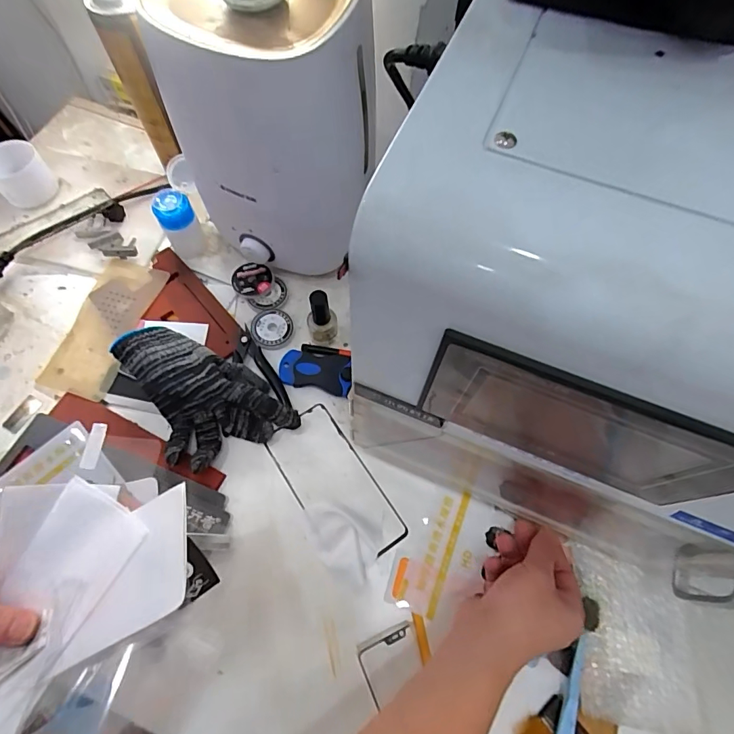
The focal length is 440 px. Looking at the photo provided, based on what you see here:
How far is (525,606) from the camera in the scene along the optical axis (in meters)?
0.315

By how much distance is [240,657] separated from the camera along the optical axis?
374mm

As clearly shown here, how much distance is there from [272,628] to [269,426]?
0.178 m

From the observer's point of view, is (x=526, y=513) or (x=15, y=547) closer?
(x=15, y=547)

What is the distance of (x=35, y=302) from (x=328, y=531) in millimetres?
432

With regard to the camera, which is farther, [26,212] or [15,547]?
[26,212]

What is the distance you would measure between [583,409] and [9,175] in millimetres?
643

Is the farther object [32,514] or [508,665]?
[32,514]

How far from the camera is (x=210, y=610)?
1.267ft

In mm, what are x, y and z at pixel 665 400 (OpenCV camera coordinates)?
(110, 12, 162)

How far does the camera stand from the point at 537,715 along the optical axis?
358mm

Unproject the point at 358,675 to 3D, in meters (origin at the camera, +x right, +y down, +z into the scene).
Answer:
(-0.007, 0.260, 0.370)

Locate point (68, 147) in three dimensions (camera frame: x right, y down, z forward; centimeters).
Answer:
(-41.3, -30.3, 60.8)

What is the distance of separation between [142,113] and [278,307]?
0.885 ft

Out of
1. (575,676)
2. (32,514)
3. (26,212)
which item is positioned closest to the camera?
(32,514)

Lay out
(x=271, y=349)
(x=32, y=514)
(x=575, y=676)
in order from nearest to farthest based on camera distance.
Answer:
(x=32, y=514), (x=575, y=676), (x=271, y=349)

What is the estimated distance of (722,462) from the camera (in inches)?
6.91

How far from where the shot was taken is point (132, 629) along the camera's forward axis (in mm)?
255

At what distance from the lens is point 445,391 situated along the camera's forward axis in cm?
22.3

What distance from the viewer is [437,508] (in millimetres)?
426

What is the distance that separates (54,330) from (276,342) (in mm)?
253

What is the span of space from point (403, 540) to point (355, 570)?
0.051 metres

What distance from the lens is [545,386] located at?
0.588 feet
